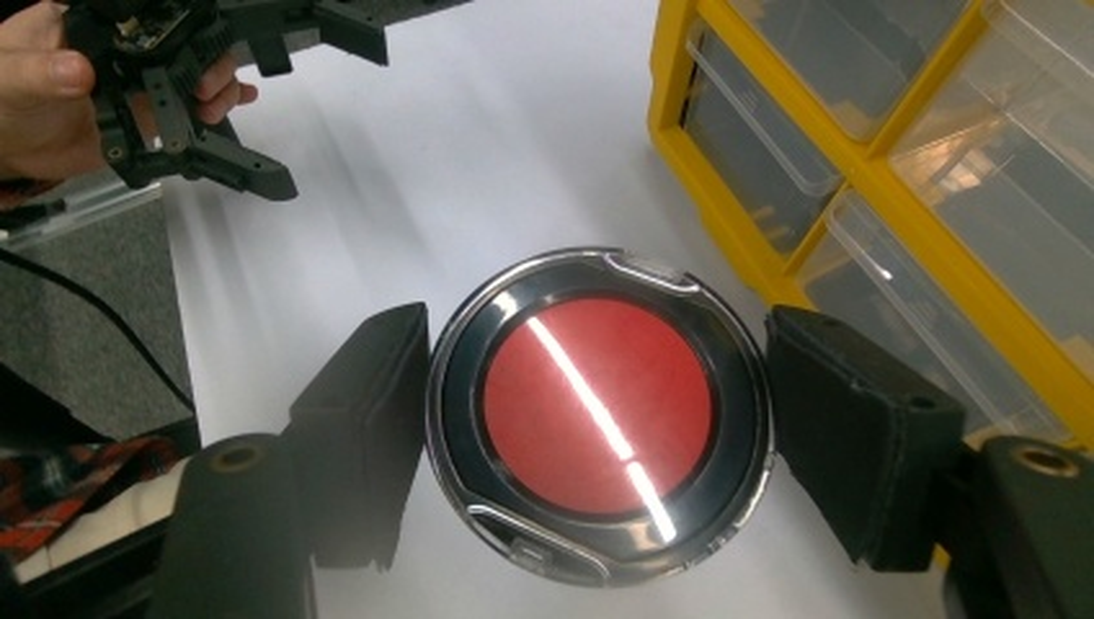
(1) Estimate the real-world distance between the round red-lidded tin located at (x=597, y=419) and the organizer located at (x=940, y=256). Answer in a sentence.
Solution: The round red-lidded tin located at (x=597, y=419) and the organizer located at (x=940, y=256) sit about 18.9 cm from each other.
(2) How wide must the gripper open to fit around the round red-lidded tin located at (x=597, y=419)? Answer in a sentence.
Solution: For the round red-lidded tin located at (x=597, y=419), the width is 5.1 cm.
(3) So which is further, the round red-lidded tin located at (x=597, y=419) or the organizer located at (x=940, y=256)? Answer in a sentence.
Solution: From the camera's viewpoint, the farther of the round red-lidded tin located at (x=597, y=419) and the organizer located at (x=940, y=256) is the organizer.
